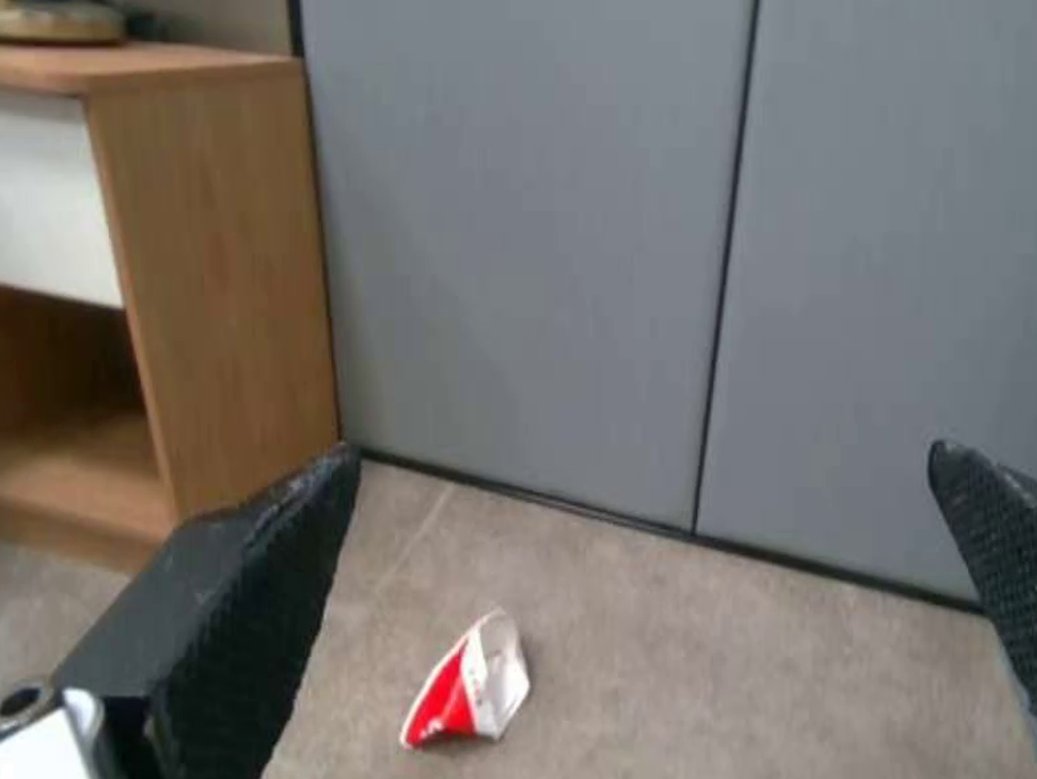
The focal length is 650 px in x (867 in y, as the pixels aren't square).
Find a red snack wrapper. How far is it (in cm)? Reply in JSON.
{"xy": [474, 692], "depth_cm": 62.6}
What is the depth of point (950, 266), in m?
0.700
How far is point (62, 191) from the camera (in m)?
0.597
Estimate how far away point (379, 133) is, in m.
0.836
